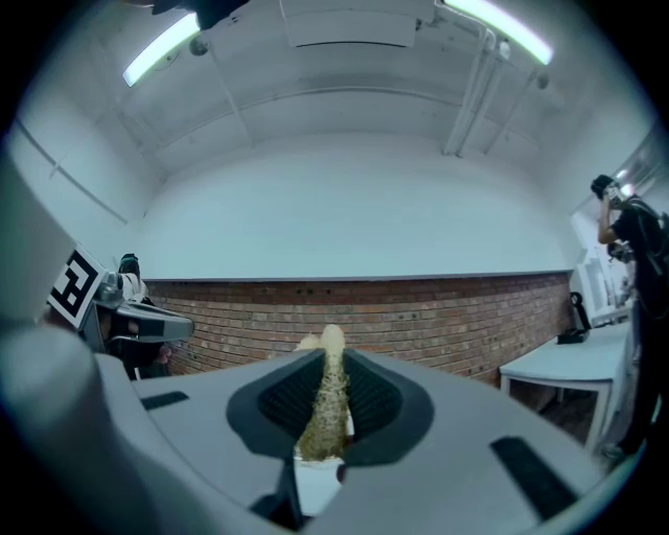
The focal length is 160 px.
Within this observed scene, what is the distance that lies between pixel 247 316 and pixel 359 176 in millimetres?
1330

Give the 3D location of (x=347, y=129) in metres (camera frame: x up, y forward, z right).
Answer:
(1.562, 1.411, 0.131)

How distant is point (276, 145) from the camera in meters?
1.400

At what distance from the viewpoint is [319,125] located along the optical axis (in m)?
1.377

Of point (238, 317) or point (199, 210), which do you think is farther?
point (199, 210)

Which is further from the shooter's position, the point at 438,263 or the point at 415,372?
the point at 438,263

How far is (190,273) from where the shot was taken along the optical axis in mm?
936

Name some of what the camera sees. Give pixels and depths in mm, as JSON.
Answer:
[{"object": "yellow scrub sponge", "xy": [326, 402], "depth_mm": 89}]

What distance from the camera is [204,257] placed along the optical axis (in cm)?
97.1

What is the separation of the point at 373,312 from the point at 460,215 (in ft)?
3.234

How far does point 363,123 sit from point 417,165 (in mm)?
803

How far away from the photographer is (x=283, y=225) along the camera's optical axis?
3.331 feet

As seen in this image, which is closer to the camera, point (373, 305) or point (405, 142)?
point (373, 305)

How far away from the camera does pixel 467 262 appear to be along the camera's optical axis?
2.809 ft

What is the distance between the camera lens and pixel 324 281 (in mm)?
1011

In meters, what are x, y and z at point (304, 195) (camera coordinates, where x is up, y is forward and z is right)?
(0.548, 1.099, -0.230)

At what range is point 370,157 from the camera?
1.241 meters

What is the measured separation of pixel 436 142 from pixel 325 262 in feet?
6.364
